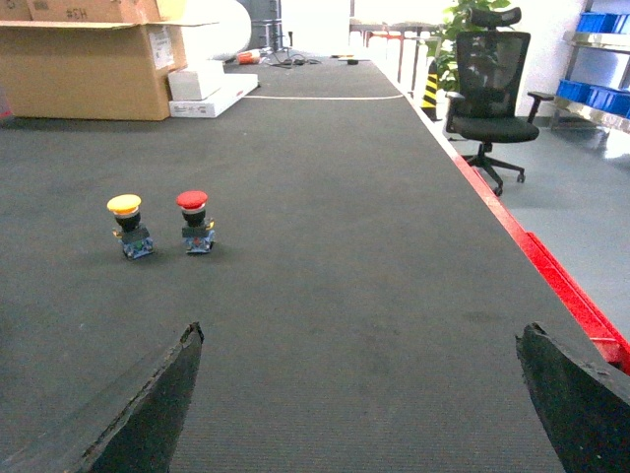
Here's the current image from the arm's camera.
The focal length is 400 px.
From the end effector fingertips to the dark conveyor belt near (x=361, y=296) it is thirty-six centimetres.
